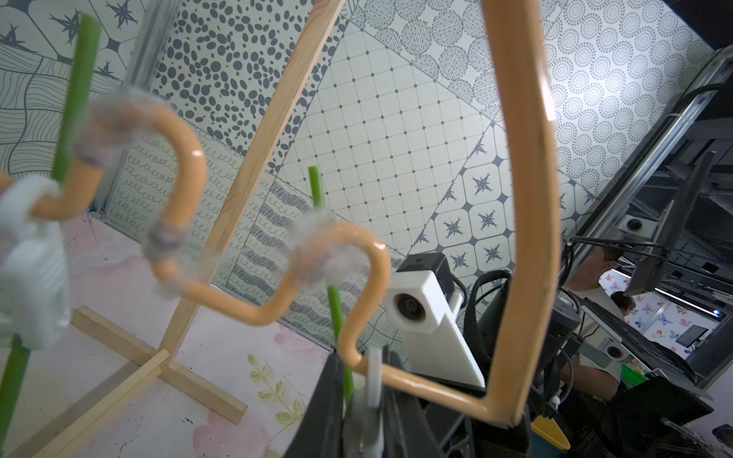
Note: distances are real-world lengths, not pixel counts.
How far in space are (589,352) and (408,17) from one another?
87.0 centimetres

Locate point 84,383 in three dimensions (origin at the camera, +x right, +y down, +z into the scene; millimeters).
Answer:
(-339, 185, 316)

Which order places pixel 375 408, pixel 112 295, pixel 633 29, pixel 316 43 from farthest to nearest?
1. pixel 633 29
2. pixel 112 295
3. pixel 316 43
4. pixel 375 408

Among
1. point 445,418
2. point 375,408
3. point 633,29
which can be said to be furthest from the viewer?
point 633,29

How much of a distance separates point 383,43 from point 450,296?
0.521 m

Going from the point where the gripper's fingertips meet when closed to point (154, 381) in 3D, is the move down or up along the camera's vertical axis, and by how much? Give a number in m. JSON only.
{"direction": "down", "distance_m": 0.157}

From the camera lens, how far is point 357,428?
64 mm

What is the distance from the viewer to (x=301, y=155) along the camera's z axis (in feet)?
1.908

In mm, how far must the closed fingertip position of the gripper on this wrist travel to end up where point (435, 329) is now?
89

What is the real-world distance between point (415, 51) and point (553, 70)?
0.289 m

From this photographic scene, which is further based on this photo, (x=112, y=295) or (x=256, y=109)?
(x=256, y=109)

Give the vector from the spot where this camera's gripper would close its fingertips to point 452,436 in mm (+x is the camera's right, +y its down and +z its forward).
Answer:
(49, 58, 44)

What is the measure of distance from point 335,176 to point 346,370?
1.727 feet

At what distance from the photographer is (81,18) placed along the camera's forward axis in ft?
1.384

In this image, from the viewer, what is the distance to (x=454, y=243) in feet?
2.029

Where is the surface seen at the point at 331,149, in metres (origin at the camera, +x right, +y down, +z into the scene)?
(-0.066, -0.153, 0.576)

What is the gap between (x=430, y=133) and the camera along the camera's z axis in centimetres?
56.0

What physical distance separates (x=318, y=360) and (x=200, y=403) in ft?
0.787

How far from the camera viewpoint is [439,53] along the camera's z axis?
20.66 inches

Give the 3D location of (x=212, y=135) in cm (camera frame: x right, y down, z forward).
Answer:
(-33.6, -18.5, 58.1)

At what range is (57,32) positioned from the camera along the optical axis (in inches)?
15.89

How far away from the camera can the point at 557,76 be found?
0.533 m

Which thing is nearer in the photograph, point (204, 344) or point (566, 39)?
point (204, 344)

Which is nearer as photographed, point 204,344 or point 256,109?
point 204,344

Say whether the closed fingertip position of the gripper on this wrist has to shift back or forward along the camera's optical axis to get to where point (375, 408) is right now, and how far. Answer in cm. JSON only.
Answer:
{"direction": "back", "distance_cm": 2.7}

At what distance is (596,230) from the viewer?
583 millimetres

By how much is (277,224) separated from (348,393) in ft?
1.908
